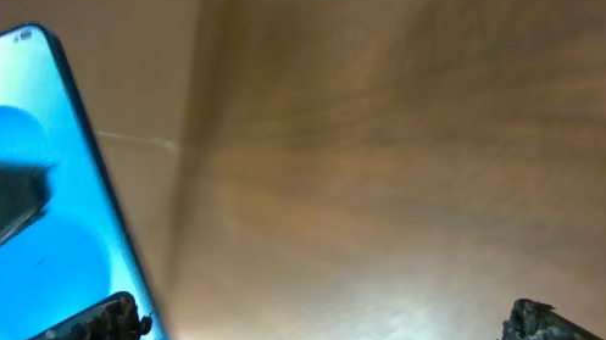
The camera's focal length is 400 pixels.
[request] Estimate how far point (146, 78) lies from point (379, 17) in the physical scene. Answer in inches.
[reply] 23.2 inches.
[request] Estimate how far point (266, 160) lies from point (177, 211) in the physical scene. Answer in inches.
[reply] 16.7 inches.
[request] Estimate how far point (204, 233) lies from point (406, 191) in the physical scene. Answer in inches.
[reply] 17.4 inches.
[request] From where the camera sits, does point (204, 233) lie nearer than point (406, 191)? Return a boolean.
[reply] False
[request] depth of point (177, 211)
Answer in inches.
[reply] 31.7 inches.
